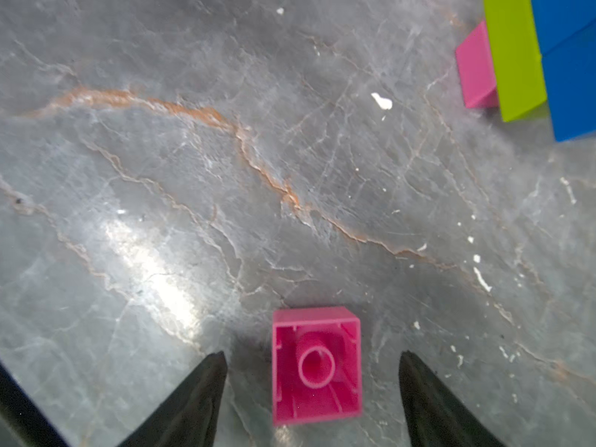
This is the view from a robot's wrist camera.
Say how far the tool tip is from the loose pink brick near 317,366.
0.2 cm
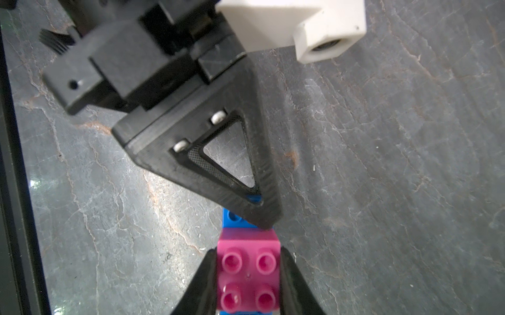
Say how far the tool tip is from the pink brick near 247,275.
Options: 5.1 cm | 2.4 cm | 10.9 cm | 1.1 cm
1.1 cm
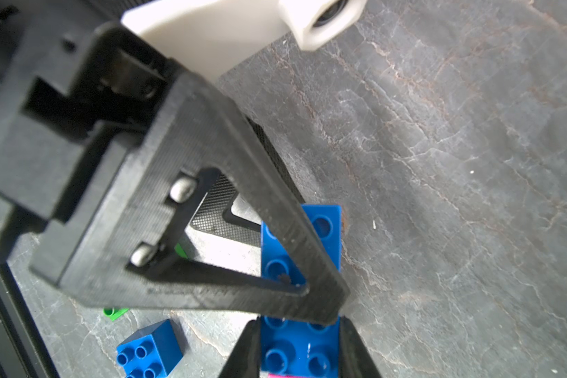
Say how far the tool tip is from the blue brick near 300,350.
0.7 cm
